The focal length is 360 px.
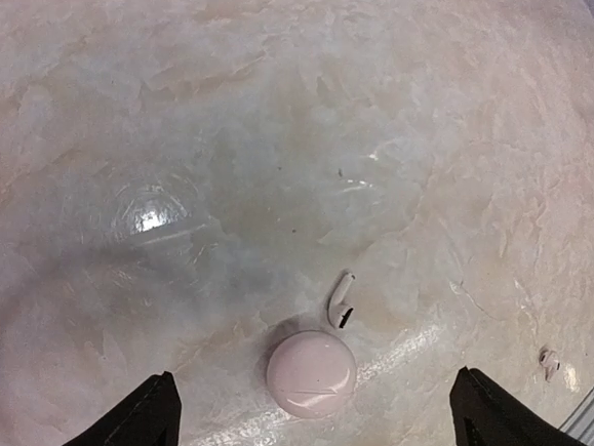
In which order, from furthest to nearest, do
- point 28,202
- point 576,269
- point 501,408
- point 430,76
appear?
point 576,269 → point 430,76 → point 28,202 → point 501,408

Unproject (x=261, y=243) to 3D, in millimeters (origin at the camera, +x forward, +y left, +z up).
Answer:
(198, 20, -11)

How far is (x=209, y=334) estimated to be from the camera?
18.5 centimetres

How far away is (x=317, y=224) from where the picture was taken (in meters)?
0.208

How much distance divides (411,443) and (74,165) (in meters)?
0.273

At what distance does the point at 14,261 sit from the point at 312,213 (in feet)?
0.578

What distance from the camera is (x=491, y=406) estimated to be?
0.228 ft

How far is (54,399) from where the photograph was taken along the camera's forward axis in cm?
15.6

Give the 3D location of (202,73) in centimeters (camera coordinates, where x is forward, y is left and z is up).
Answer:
(20.0, 5.7, 9.0)

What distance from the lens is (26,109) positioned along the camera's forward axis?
16.9cm

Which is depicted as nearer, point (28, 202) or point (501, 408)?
point (501, 408)

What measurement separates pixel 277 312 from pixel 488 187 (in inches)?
7.11

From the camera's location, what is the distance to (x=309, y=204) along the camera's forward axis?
0.208 m

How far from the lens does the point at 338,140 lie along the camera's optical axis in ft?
0.714

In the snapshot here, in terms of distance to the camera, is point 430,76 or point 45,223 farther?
point 430,76

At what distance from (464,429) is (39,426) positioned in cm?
21.6

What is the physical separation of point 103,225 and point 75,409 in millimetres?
107

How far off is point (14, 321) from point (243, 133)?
6.82 inches

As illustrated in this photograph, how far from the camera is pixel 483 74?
263 mm

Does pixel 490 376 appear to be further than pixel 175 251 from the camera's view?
Yes

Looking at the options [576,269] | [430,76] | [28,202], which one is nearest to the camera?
[28,202]

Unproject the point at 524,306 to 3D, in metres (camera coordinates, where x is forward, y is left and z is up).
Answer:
(0.245, -0.181, -0.068)

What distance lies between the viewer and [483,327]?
9.12 inches
